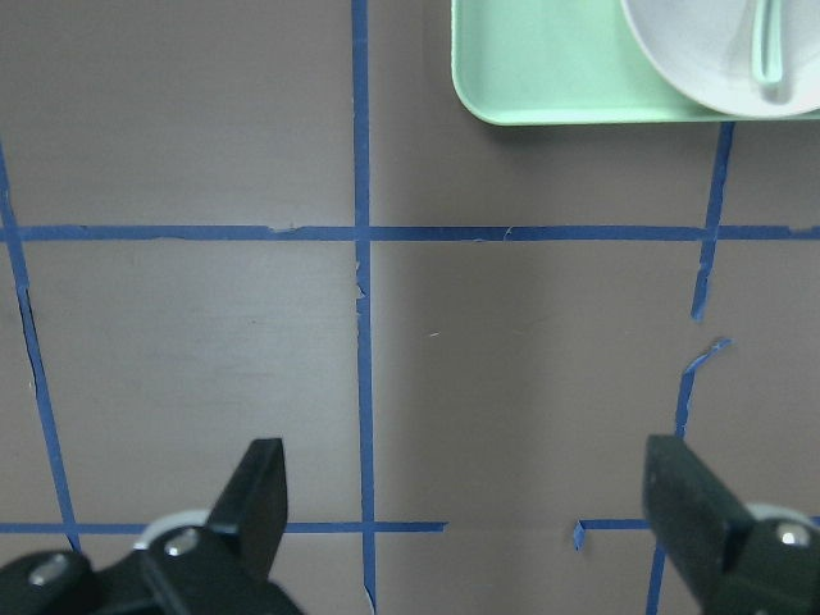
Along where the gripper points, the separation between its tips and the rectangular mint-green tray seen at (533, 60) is 0.26 meters.
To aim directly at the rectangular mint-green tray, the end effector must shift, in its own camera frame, up.
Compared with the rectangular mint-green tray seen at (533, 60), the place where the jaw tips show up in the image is lower.
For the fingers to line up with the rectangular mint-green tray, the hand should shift 0.05 meters to the right.
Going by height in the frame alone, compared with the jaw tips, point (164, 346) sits higher.
